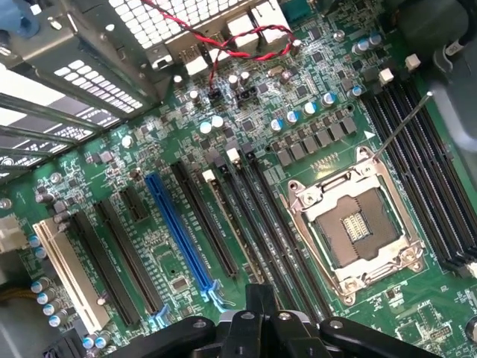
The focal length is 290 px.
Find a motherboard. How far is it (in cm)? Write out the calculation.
Location: (256, 183)
Edges: (16, 179), (469, 179)
Span in the image = 469 - 16 = 453 px
Real span ≈ 33.8 cm
Depth = focal length * real span / span in the image = 290 * 33.8 / 453 = 21.6 cm
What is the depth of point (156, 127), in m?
0.215
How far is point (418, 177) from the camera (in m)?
0.211
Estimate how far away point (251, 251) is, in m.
0.215
